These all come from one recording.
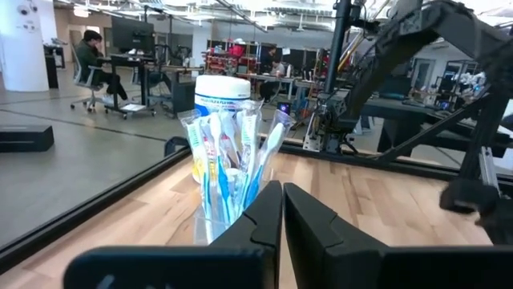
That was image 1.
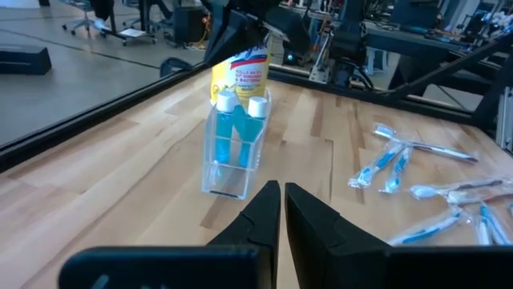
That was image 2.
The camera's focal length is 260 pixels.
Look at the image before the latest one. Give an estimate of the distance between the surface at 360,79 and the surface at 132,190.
Close to 0.549 m.
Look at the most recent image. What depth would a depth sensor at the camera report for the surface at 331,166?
Its depth is about 0.407 m.
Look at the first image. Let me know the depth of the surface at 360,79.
Around 0.614 m.
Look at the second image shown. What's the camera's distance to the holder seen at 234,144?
0.339 m.
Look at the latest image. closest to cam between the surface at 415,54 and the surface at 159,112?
The surface at 159,112 is the nearer one.
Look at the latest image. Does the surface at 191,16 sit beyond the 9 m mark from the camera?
No
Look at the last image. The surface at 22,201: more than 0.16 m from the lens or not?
Yes
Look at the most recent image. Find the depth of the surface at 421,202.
The surface at 421,202 sits about 0.358 m away.
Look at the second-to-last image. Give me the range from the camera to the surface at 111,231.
The camera is 0.361 m from the surface at 111,231.
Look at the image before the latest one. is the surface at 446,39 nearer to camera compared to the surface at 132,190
Yes
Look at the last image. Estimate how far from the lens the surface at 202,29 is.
It's 3.822 m away.
